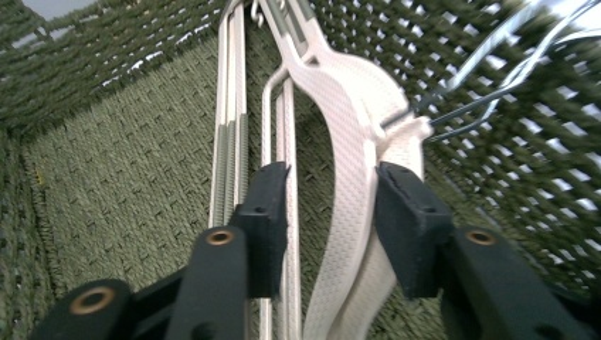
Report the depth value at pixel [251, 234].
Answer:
75 mm
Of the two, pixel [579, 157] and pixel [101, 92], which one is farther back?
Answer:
pixel [101, 92]
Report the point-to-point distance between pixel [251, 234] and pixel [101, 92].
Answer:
268 mm
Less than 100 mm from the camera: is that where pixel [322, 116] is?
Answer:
no
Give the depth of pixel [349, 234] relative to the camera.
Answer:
102 mm
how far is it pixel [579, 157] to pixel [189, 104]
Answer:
248 mm
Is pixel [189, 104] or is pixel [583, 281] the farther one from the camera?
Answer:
pixel [189, 104]
